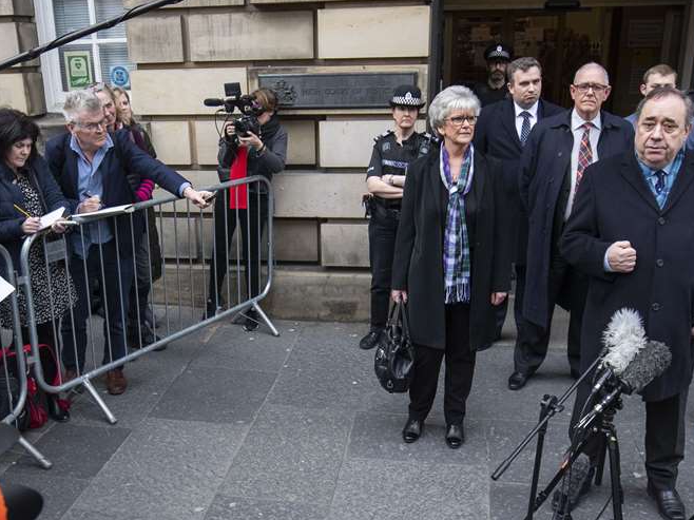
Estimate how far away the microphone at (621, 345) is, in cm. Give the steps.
Edges: (621, 308), (621, 373)
True size across the line of sight ~ 27.5 cm
Size in pixels = 373 - 308 = 65 px
Focal length ~ 800 px
Depth = focal length * true size / size in pixels = 800 * 27.5 / 65 = 338.5 cm
